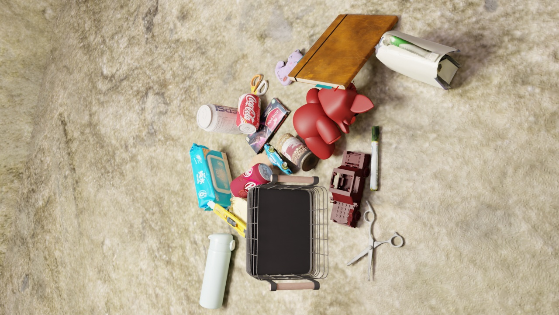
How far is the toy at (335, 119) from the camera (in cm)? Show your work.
Opposite edges: (354, 86), (305, 143)
Actual size across the line of sight ≈ 17.5 cm
Size in pixels = √((354 − 305)² + (143 − 86)²) = 75 px
Focal length ≈ 400 px
Depth = focal length × actual size / size in pixels = 400 × 17.5 / 75 = 93.3 cm
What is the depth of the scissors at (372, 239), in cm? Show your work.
Opposite edges: (404, 240), (367, 279)
Actual size across the line of sight ≈ 11.7 cm
Size in pixels = √((404 − 367)² + (279 − 240)²) = 54 px
Depth = focal length × actual size / size in pixels = 400 × 11.7 / 54 = 86.7 cm
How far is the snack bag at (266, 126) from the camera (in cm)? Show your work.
Opposite edges: (283, 104), (251, 148)
Actual size across the line of sight ≈ 15.2 cm
Size in pixels = √((283 − 251)² + (148 − 104)²) = 54 px
Depth = focal length × actual size / size in pixels = 400 × 15.2 / 54 = 112.6 cm
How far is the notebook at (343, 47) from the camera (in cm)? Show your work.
Opposite edges: (289, 77), (397, 16)
Actual size across the line of sight ≈ 28.6 cm
Size in pixels = √((397 − 289)² + (77 − 16)²) = 124 px
Depth = focal length × actual size / size in pixels = 400 × 28.6 / 124 = 92.3 cm
